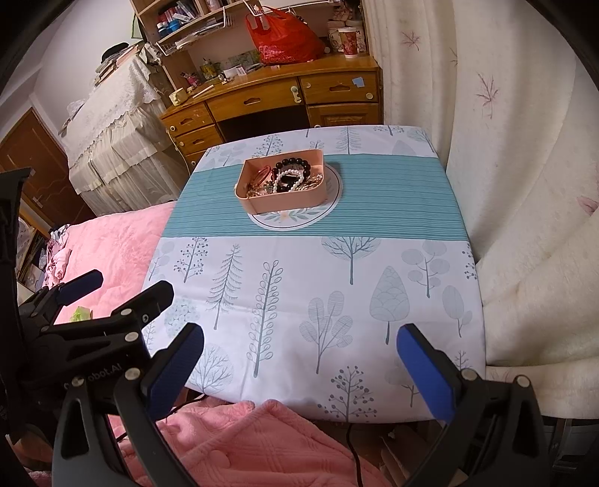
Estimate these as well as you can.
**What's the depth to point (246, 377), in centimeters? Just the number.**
30.5

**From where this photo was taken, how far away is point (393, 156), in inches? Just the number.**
18.0

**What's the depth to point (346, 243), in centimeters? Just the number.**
37.7

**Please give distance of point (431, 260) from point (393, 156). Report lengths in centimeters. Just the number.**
27.0

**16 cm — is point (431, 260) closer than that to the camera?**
nope

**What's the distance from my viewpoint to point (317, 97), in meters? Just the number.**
0.853

